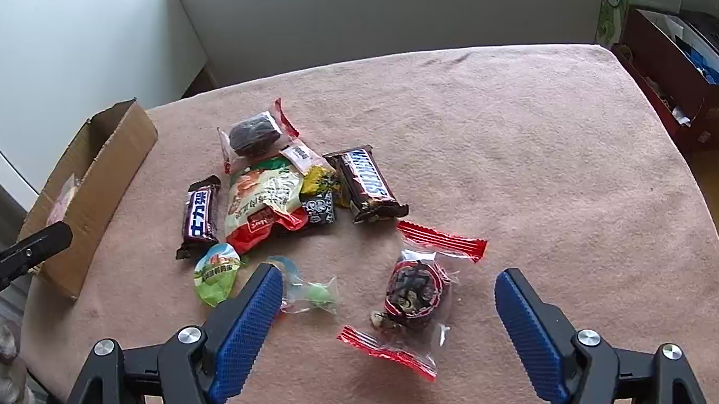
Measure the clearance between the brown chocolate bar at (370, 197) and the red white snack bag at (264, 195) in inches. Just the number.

1

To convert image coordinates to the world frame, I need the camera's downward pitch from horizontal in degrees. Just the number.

52

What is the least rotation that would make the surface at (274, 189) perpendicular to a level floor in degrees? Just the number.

66

